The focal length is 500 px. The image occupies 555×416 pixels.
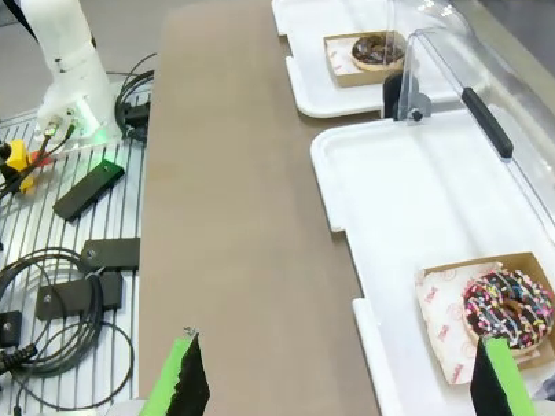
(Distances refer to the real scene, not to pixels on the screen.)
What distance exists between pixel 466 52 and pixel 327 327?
33.7cm

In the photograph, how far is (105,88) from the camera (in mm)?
1014

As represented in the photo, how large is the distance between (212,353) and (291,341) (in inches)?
3.39

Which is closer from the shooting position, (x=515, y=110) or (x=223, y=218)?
(x=515, y=110)

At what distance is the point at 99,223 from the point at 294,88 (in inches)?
16.69

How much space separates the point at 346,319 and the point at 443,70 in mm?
284

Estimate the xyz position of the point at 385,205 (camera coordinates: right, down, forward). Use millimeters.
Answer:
(134, -4, 611)

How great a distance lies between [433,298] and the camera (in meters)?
0.495

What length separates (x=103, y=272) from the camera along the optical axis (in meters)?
0.777

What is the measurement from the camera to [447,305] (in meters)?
0.489

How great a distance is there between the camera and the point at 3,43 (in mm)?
3327

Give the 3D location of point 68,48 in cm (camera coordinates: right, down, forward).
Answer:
(-42.0, -31.5, 90.1)

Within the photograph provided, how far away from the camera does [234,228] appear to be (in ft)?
2.056

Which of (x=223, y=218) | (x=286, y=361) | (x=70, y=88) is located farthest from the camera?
(x=70, y=88)

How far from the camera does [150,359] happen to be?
51.6 cm

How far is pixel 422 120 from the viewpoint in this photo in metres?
0.685

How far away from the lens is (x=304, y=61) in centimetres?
85.5

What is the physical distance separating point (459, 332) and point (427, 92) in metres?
0.382

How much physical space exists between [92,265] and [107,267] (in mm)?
29

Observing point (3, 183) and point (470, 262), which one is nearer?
point (470, 262)

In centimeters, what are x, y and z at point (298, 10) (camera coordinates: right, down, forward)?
(4.0, -41.6, 99.4)

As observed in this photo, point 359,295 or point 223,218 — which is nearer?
point 359,295

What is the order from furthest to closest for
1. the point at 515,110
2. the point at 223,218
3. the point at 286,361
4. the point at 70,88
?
the point at 70,88 > the point at 223,218 > the point at 286,361 > the point at 515,110
